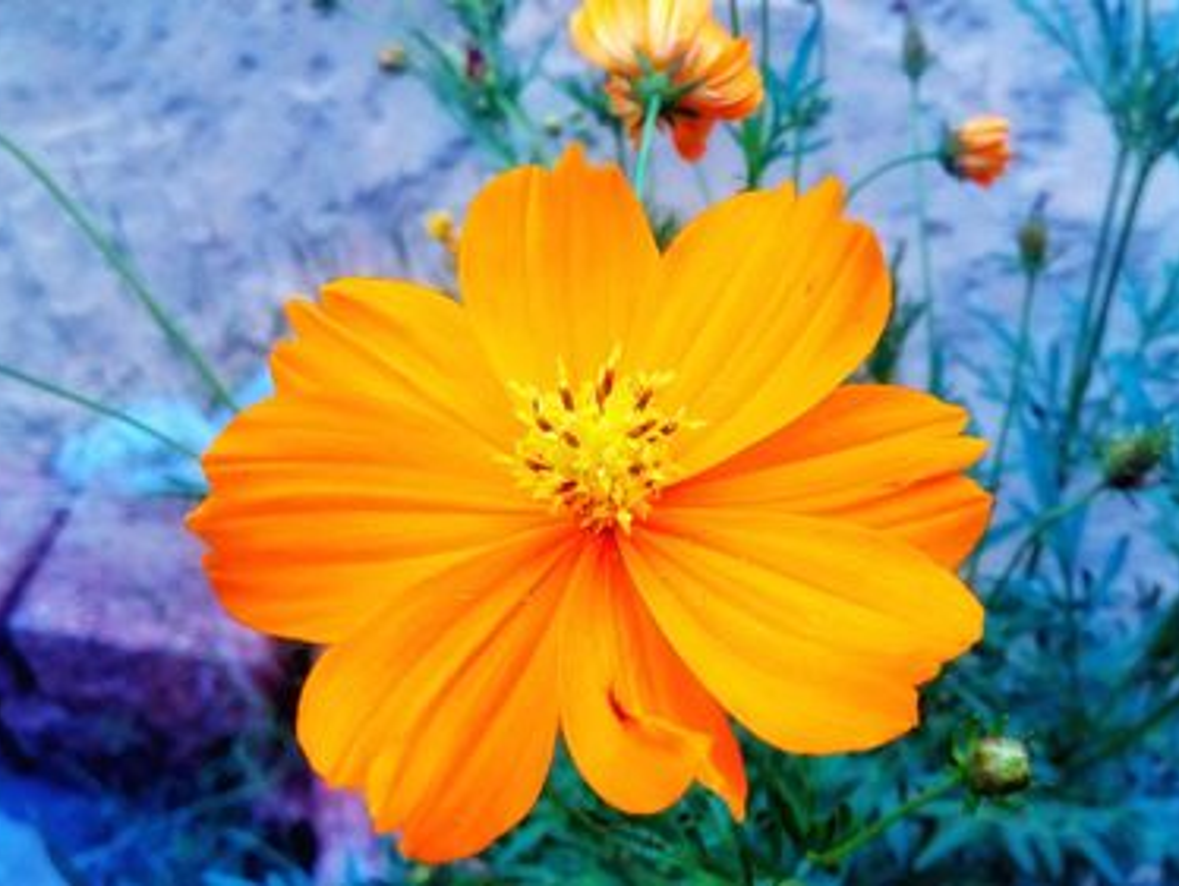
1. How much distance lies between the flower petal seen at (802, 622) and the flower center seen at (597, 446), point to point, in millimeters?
about 20 mm
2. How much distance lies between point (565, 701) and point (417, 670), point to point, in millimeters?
about 11 mm
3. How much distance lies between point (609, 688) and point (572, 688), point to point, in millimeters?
about 3 mm
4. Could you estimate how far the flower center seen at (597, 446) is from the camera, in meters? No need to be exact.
about 0.17 m
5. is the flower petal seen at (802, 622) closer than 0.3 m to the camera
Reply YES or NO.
YES
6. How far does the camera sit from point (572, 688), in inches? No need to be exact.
about 7 in
